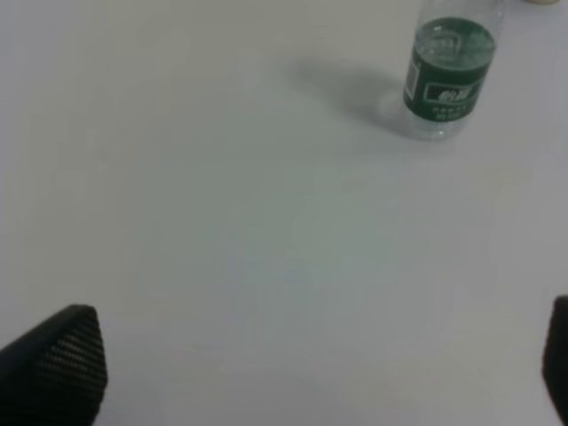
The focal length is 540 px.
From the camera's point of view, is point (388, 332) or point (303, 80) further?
point (303, 80)

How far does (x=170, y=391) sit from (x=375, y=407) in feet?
0.426

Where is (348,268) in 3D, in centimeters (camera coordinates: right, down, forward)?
(4.4, 3.8, 39.6)

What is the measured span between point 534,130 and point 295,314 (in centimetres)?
27.1

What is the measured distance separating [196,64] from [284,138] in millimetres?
130

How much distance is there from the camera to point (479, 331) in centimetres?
36.6

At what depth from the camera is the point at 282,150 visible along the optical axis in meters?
0.462

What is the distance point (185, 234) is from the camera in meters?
0.415

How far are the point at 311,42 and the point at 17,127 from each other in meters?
0.288

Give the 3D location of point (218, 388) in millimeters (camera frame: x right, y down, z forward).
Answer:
(-45, 110, 347)

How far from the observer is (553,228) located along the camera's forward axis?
412 mm

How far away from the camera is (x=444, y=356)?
1.170 feet

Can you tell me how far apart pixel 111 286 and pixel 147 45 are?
271 millimetres

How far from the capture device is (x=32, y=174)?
1.469 ft

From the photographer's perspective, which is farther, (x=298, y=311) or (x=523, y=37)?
(x=523, y=37)

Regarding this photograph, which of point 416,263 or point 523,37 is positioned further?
point 523,37

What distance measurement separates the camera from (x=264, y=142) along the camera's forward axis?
46.7 centimetres

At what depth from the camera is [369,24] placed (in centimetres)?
56.1

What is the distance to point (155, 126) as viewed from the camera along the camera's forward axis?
479 millimetres

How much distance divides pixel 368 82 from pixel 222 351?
0.945 ft

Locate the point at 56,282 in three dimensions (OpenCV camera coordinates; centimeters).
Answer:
(-16.7, 4.8, 39.1)
